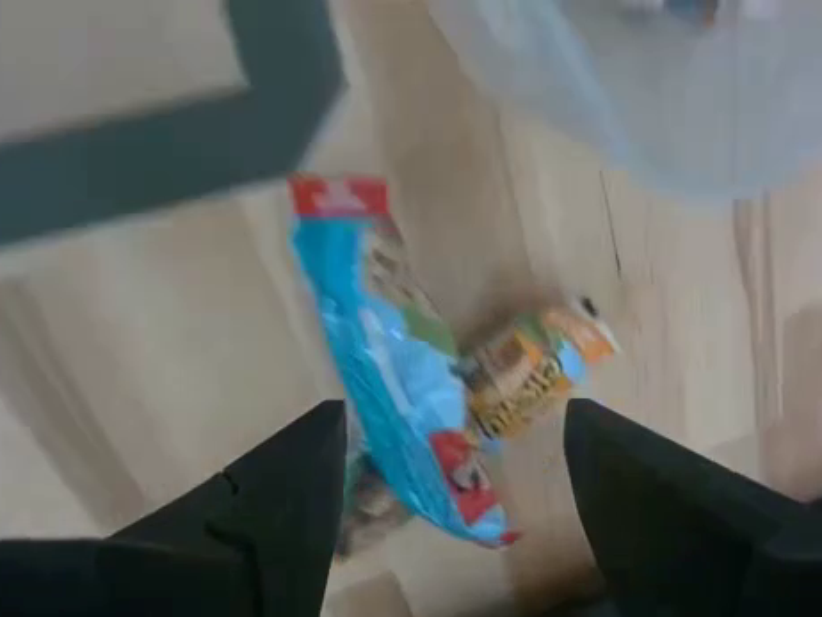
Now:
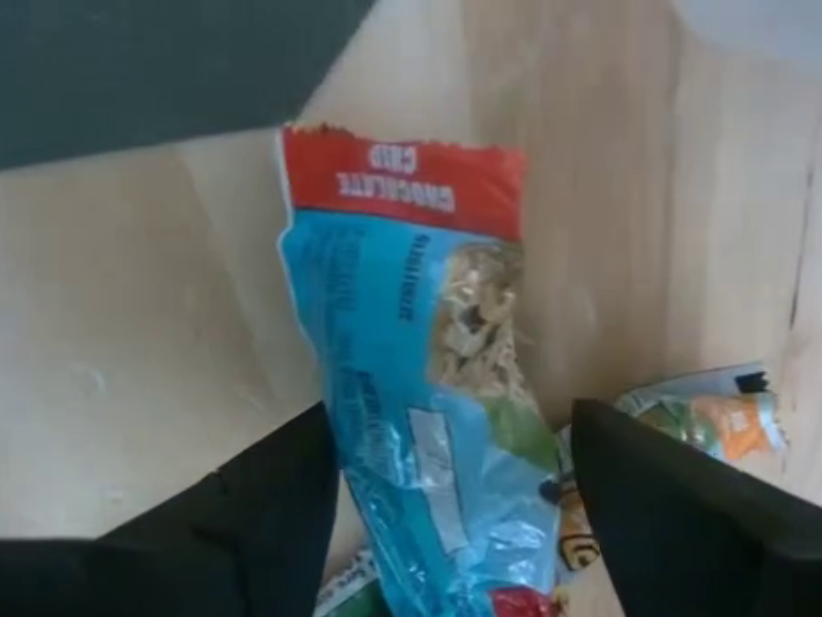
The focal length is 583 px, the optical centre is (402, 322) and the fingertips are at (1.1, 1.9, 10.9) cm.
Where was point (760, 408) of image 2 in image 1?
[600, 325]
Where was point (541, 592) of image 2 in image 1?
[460, 433]
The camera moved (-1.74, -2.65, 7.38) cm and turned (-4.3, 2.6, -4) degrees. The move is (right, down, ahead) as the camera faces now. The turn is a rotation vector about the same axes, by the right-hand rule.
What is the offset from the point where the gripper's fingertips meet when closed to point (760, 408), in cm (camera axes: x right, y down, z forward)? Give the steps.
Same point in image 1: (600, 325)
Lens distortion: small
With the camera's turn undone = (600, 325) rotated by (4.3, -2.6, 4) degrees = (572, 294)
Shift in x = 572 − 760 = -188 px
Pixels from centre = 572 − 402 = 170 px
Depth = (focal length × move right − pixels from centre × move ahead) ÷ shift = (583 × (-1.74) − 170 × 7.38) ÷ (-188) = (-1014.42 − 1254.6) ÷ (-188) = -2269.02 ÷ (-188) = 12.1 cm
Right of the camera = (x − centre x) × depth ÷ focal length = (760 − 402) × 12.1 ÷ 583 = 7.4 cm
Down from the camera = (y − centre y) × depth ÷ focal length = (408 − 322) × 12.1 ÷ 583 = 1.8 cm
Offset = (right, down, depth) − fingertips = (7.4, 1.8, 12.1) − (1.1, 1.9, 10.9) = (6.3, -0.1, 1.2) cm
Between the fingers? no
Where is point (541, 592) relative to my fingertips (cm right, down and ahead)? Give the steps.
Same point in image 1: (460, 433)
Lens distortion: small
With the camera's turn undone = (460, 433) rotated by (4.3, -2.6, 4) degrees = (427, 391)
Shift in y = 391 − 592 = -201 px
Pixels from centre = 391 − 322 = 69 px
Depth = (focal length × move down − pixels from centre × move ahead) ÷ shift = (583 × (-2.65) − 69 × 7.38) ÷ (-201) = (-1544.95 − 509.22) ÷ (-201) = -2054.17 ÷ (-201) = 10.2 cm
Right of the camera = (x − centre x) × depth ÷ focal length = (541 − 402) × 10.2 ÷ 583 = 2.4 cm
Down from the camera = (y − centre y) × depth ÷ focal length = (592 − 322) × 10.2 ÷ 583 = 4.7 cm
Offset = (right, down, depth) − fingertips = (2.4, 4.7, 10.2) − (1.1, 1.9, 10.9) = (1.3, 2.8, -0.7) cm
Between the fingers? no
